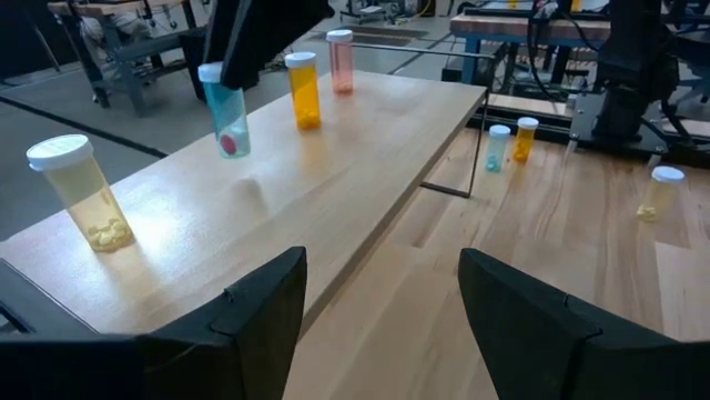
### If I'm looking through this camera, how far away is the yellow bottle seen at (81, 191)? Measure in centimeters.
18.5 centimeters

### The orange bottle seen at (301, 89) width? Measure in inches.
0.9 inches

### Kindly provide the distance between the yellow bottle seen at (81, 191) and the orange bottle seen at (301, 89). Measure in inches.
7.2 inches

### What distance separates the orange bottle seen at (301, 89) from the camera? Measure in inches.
12.2 inches

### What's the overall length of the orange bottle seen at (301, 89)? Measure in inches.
2.5 inches

